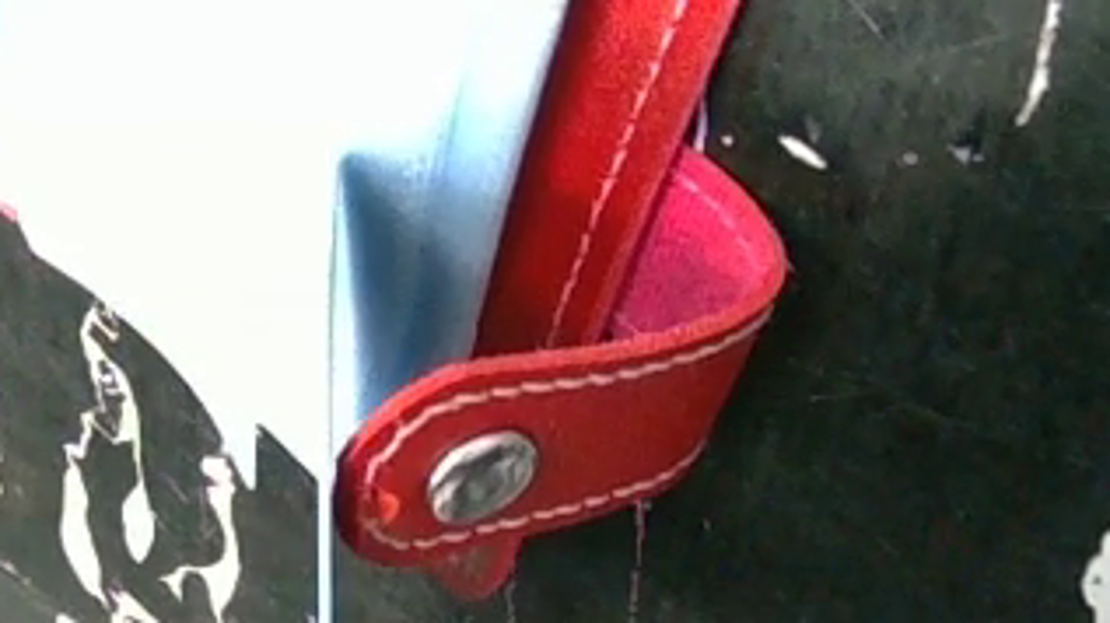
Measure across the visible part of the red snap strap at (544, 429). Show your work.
Actual span ≈ 4.4 cm
Endpoints: (385, 562), (779, 236)
Span in pixels = sqrt((779 - 385)^2 + (562 - 236)^2) = 511 px
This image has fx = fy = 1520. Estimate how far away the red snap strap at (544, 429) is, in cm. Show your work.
Depth = focal length * actual span / span in pixels = 1520 * 4.4 / 511 = 13.1 cm
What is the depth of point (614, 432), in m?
0.126
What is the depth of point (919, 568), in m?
0.140
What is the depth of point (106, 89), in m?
0.176
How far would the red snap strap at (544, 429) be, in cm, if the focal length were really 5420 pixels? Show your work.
Depth = focal length * actual span / span in pixels = 5420 * 4.4 / 511 = 46.7 cm
